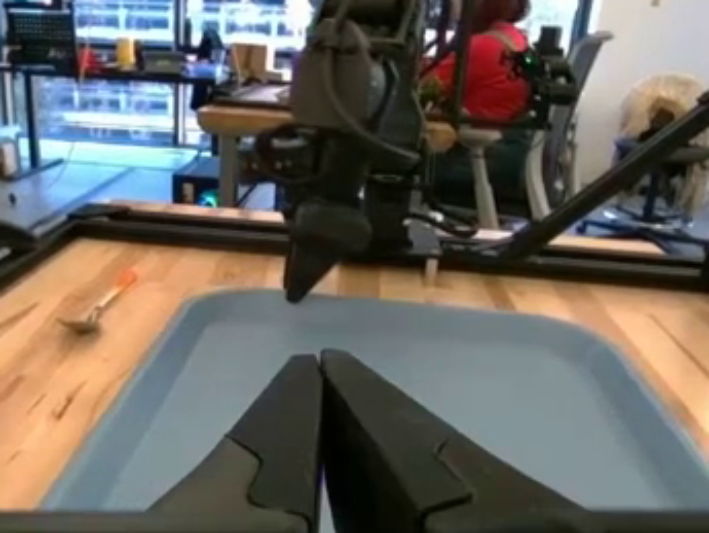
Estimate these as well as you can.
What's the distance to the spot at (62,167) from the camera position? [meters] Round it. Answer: approx. 4.86 meters
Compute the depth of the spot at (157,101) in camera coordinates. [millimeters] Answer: approx. 4965 millimeters
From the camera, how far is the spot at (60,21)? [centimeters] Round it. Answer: approx. 431 centimeters
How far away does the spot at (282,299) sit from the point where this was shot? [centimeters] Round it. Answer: approx. 60 centimeters
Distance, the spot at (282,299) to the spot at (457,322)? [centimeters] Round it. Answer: approx. 16 centimeters
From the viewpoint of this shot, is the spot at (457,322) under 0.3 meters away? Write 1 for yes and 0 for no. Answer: 0
